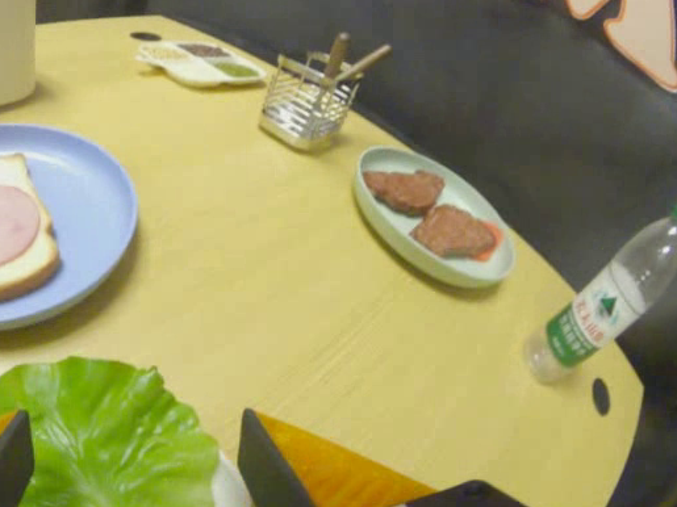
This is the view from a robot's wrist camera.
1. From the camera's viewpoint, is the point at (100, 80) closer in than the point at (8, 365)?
No
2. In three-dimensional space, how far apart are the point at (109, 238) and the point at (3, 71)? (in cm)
24.6 cm
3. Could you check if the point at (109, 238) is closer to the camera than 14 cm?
No
